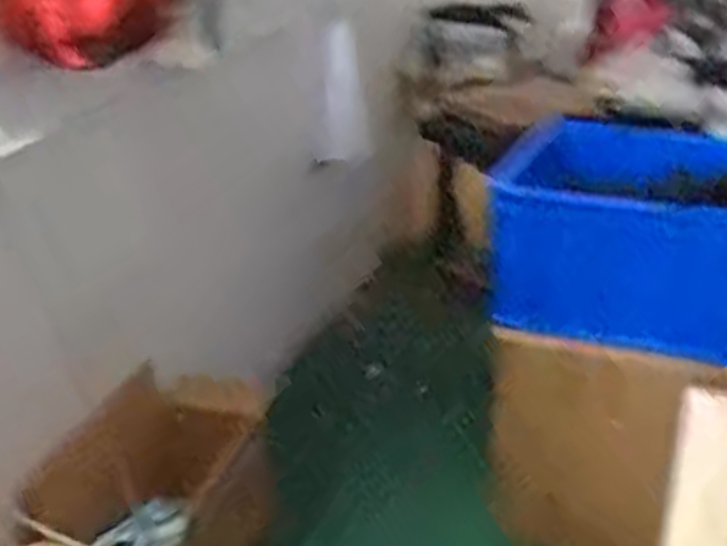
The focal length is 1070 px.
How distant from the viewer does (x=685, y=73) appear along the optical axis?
183.7 centimetres

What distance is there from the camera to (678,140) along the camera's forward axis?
1707 millimetres

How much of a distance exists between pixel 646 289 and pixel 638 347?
98 millimetres

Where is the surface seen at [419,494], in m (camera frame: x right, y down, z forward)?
(0.092, 0.360, 1.726)

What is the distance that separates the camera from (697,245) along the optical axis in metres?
1.592

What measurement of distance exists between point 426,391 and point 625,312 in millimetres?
360

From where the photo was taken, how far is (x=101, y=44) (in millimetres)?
1504

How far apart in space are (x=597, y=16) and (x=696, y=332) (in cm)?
135.7

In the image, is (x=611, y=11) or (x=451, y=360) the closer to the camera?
(x=451, y=360)

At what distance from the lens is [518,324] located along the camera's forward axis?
5.622ft

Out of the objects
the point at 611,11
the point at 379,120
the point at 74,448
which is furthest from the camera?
the point at 611,11

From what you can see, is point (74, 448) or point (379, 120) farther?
point (379, 120)

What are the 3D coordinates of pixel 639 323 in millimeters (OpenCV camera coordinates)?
(436, 79, 1658)

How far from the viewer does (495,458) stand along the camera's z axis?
176.4cm

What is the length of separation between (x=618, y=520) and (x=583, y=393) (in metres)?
0.212

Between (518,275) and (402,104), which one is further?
(402,104)

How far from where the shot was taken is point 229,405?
5.632ft

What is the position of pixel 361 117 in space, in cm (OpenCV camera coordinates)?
(-0.3, -35.3, 242.8)

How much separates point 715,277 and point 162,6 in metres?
0.888

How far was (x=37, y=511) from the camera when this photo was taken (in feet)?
5.365

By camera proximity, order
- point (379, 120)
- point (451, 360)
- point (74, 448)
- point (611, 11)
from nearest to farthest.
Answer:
point (74, 448)
point (451, 360)
point (379, 120)
point (611, 11)

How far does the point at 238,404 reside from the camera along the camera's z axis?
1.724 metres

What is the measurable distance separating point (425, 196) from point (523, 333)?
94.8cm
